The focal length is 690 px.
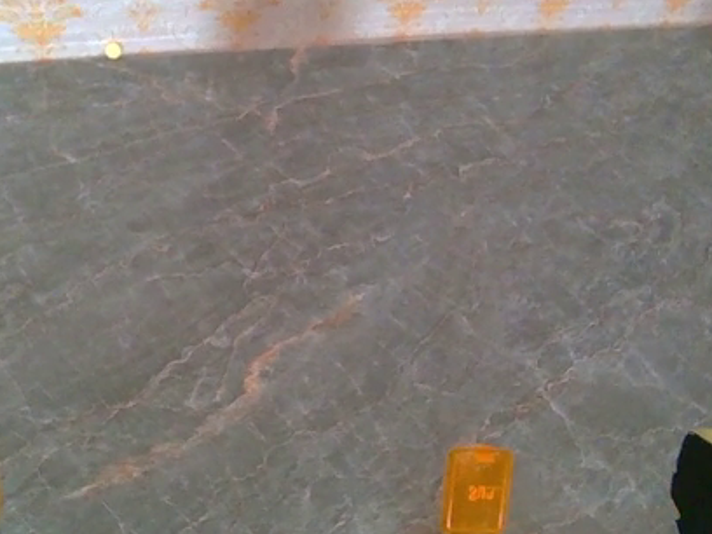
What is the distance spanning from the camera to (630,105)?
1.861 feet

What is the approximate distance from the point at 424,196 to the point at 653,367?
170 mm

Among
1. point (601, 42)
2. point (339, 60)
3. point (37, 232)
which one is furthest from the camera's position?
point (601, 42)

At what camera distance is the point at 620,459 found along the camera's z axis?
365mm

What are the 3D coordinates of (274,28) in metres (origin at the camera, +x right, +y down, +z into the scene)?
(-0.064, -0.187, 0.526)

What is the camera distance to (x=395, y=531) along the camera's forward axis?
12.65 inches

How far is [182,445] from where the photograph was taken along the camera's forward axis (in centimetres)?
32.6

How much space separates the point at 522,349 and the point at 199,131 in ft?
0.821

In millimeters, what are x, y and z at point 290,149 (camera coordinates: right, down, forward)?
(-45, -80, 462)

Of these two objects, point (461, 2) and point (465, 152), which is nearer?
point (465, 152)

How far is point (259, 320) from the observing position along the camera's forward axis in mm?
375

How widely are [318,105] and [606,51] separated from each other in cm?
29.1

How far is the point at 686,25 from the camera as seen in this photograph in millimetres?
674

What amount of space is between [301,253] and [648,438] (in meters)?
0.213

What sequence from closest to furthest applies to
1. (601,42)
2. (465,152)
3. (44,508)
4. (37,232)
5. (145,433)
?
(44,508) → (145,433) → (37,232) → (465,152) → (601,42)

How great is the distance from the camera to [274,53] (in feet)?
1.724

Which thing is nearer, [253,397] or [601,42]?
[253,397]

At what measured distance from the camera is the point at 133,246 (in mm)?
390

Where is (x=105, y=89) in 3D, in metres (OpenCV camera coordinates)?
(-0.176, -0.124, 0.466)

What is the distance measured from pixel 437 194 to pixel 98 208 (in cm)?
21.6

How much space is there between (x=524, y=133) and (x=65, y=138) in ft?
1.075

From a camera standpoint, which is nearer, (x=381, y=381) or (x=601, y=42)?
(x=381, y=381)

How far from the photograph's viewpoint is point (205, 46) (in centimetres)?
51.4
